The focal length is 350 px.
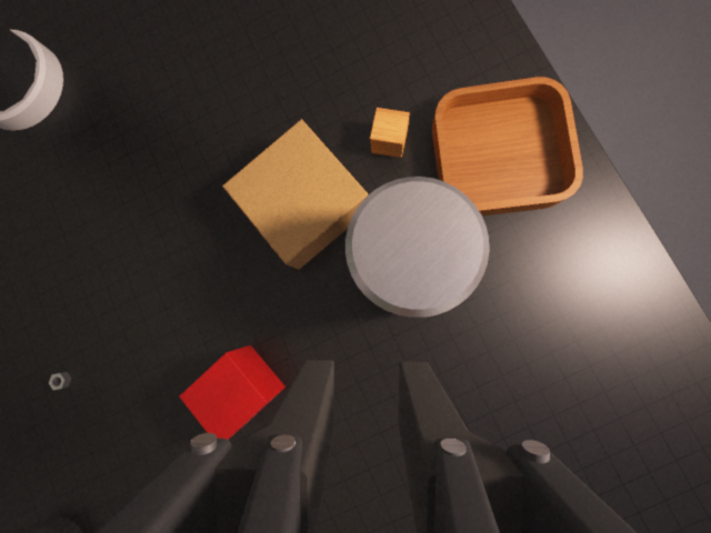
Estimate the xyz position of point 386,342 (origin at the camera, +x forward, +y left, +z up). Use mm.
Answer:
(280, -25, -61)

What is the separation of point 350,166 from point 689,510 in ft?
1.184

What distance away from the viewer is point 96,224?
314 mm

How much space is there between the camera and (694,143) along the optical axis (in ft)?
3.553

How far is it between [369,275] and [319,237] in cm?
9.0

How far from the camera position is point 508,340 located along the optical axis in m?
0.272

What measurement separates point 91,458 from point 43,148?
0.932ft

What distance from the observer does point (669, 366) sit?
26.0cm

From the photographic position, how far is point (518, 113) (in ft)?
0.942

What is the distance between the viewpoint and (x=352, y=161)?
299 mm

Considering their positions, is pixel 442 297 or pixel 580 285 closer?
pixel 442 297

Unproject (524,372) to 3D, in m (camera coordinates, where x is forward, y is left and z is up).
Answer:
(0.268, -0.131, -0.082)

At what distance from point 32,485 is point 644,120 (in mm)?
1583

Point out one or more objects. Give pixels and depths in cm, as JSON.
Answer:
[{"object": "tray", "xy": [509, 144], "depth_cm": 28.5}, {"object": "block", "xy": [231, 392], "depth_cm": 24.2}, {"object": "nut", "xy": [57, 383], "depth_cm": 29.8}, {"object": "can", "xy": [417, 247], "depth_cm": 17.6}, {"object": "box", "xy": [297, 195], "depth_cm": 25.8}]

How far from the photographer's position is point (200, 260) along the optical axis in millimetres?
301

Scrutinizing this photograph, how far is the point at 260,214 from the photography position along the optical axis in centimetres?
25.9

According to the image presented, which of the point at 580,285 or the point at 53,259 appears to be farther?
the point at 53,259

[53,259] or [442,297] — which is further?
[53,259]
